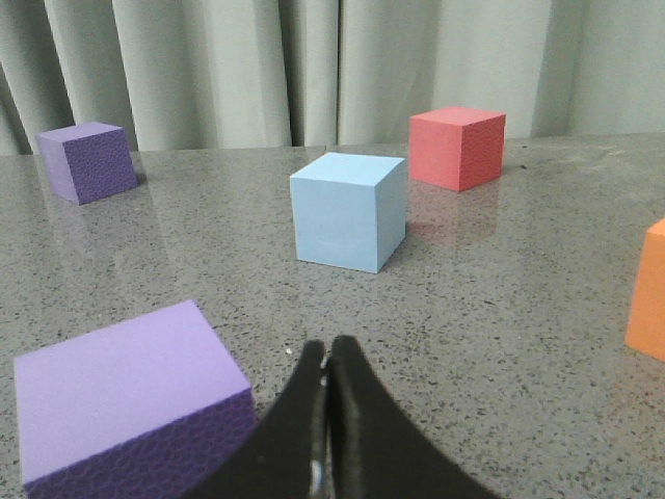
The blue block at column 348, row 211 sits 12.7 inches from the camera.
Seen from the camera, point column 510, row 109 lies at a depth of 23.5 inches.
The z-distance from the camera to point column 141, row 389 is 6.1 inches.
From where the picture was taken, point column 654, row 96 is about 23.2 inches away.
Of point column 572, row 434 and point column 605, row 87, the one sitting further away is point column 605, row 87.
